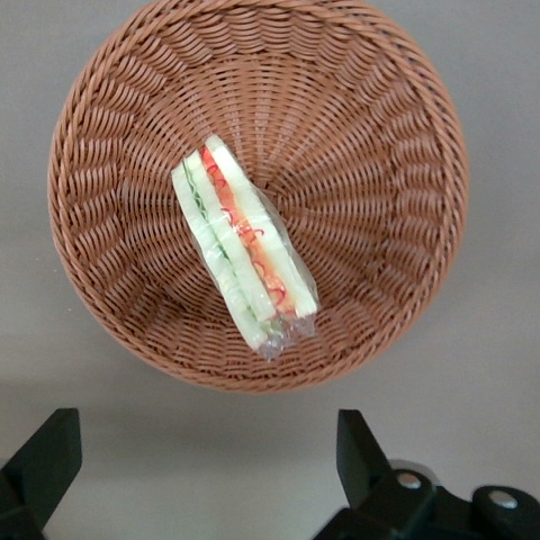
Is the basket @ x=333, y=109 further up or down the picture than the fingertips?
Up.
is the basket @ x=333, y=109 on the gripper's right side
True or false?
True.
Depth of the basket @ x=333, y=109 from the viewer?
31.6 cm.
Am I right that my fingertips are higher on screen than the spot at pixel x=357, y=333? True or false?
False.
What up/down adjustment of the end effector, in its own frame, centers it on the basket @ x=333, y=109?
14.6 cm up.
